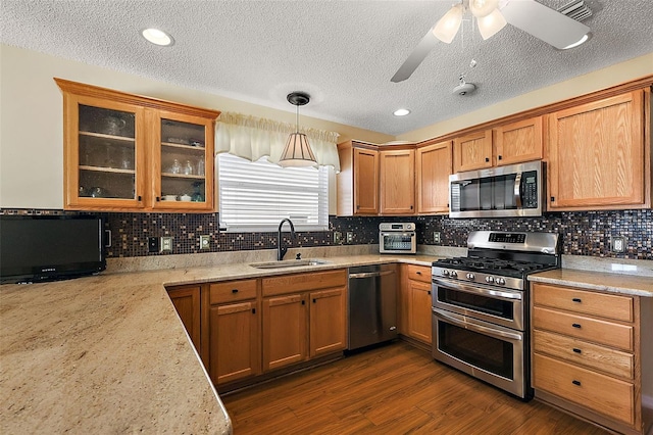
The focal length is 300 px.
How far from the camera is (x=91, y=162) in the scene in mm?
2154

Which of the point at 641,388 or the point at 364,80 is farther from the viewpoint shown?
the point at 364,80

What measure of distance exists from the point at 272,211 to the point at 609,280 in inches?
109

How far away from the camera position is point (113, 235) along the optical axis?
7.86 feet

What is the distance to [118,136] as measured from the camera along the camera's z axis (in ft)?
7.31

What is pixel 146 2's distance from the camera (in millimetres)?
1665

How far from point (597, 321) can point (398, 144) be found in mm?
2410

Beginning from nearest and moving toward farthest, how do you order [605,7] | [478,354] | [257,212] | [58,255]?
[605,7] < [58,255] < [478,354] < [257,212]

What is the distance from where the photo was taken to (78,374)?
0.77m

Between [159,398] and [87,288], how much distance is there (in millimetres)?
1604

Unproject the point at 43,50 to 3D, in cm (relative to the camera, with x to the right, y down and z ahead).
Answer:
(-200, -118, 214)

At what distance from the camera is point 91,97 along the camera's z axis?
2.11 metres

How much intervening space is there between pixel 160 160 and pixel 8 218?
0.97 m

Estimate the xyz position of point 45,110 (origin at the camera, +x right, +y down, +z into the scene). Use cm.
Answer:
(-202, -77, 218)

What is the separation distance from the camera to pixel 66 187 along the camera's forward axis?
204cm

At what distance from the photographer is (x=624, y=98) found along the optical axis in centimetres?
206

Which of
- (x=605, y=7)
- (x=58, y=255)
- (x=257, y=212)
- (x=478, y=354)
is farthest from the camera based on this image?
(x=257, y=212)

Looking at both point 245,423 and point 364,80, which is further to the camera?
point 364,80

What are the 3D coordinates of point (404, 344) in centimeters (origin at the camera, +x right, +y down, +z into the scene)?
(83, 134, 321)

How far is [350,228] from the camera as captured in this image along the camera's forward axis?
3.71 meters

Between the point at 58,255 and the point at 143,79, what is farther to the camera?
the point at 143,79

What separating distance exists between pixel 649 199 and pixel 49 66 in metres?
4.23

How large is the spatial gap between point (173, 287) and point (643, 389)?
2.96 meters
